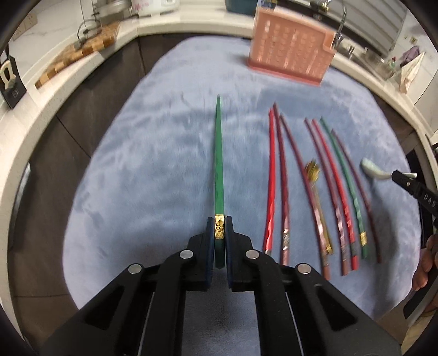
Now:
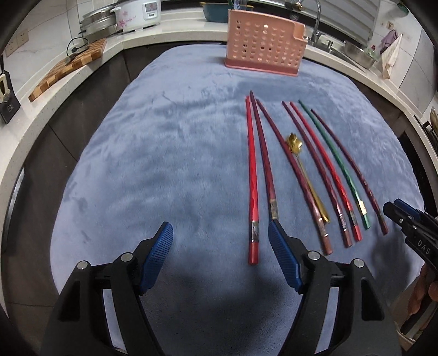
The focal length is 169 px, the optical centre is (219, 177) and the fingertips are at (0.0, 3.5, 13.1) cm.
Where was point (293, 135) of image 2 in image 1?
[313, 162]
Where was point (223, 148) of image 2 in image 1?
[244, 172]
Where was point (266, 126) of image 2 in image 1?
[288, 148]
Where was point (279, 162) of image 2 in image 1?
[296, 190]
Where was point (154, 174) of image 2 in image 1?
[173, 195]
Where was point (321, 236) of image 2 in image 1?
[323, 265]
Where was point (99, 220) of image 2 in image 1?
[116, 238]
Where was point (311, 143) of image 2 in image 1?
[328, 170]
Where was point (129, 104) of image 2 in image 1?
[144, 103]
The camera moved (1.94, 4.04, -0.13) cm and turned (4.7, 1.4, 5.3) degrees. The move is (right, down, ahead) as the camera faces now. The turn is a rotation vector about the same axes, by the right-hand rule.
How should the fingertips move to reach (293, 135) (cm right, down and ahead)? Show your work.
Same point in image 1: (313, 162)
Lens distortion: large, but it mostly cancels out here
With the camera's turn undone = (313, 162) rotated by (-4.7, -1.4, -5.3) degrees = (306, 168)
Disparity in y = 168 − 135 = 33 px
Pixels from centre = 168 − 177 = -9 px
Depth = (focal length × move down − pixels from centre × move ahead) ÷ disparity = (169 × 4.04 − (-9) × (-0.13)) ÷ 33 = (682.76 − 1.17) ÷ 33 = 681.59 ÷ 33 = 20.7 cm
Right of the camera ≈ 10.1 cm
Down from the camera ≈ -5.7 cm
From the fingertips = (right, down, depth) − fingertips = (10.1, -5.7, 20.7) − (0.0, 3.5, 13.1) = (10.1, -9.2, 7.6) cm
Between the fingers? no
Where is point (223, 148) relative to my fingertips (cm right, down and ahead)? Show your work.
Same point in image 1: (244, 172)
Lens distortion: small
With the camera's turn undone = (244, 172) rotated by (-4.7, -1.4, -5.3) degrees = (240, 184)
Disparity in y = 184 − 148 = 36 px
Pixels from centre = 184 − 177 = 7 px
Depth = (focal length × move down − pixels from centre × move ahead) ÷ disparity = (169 × 4.04 − 7 × (-0.13)) ÷ 36 = (682.76 − (-0.91)) ÷ 36 = 683.67 ÷ 36 = 19.0 cm
Right of the camera = (x − centre x) × depth ÷ focal length = (223 − 219) × 19.0 ÷ 169 = 0.4 cm
Down from the camera = (y − centre y) × depth ÷ focal length = (148 − 177) × 19.0 ÷ 169 = -3.3 cm
From the fingertips = (right, down, depth) − fingertips = (0.4, -3.3, 19.0) − (0.0, 3.5, 13.1) = (0.4, -6.8, 5.9) cm
Between the fingers? no
